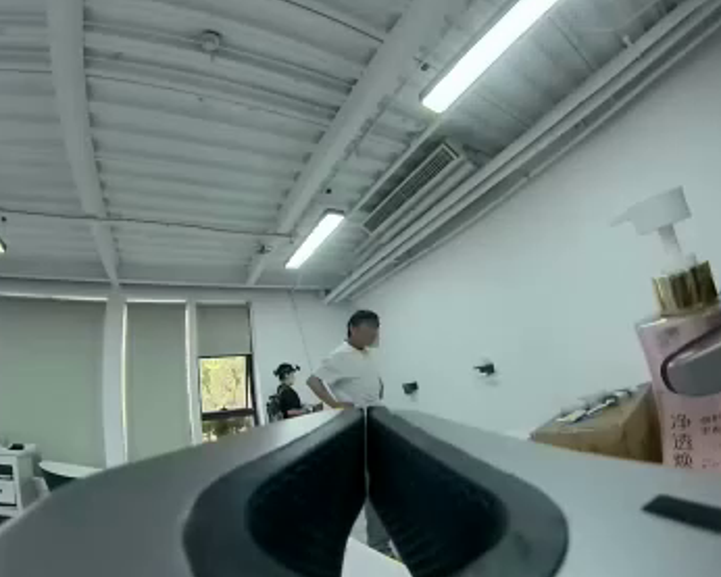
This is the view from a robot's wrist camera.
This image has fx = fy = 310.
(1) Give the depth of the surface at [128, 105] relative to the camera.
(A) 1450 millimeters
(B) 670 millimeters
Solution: A
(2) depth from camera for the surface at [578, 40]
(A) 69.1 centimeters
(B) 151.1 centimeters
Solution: B
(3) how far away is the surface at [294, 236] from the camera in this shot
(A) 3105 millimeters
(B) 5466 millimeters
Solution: A
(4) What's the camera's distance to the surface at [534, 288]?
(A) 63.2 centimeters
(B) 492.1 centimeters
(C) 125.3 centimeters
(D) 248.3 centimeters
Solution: D
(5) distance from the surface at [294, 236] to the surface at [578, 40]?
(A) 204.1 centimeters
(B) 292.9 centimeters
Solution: B
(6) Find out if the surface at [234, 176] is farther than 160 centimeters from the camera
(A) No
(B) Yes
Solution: B
